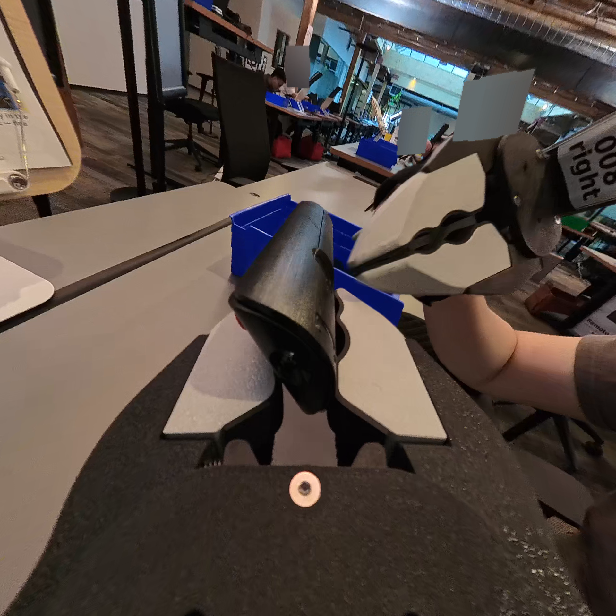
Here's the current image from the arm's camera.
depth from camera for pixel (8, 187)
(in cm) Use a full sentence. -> From where the picture was taken, pixel (8, 187) is about 20.8 centimetres away.
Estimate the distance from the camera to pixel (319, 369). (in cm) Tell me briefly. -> The depth of pixel (319, 369) is 6.8 centimetres.
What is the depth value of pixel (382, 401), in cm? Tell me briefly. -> The camera's distance to pixel (382, 401) comes out to 7.1 centimetres.
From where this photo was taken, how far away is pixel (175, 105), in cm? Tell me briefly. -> The distance between the lens and pixel (175, 105) is 246.2 centimetres.
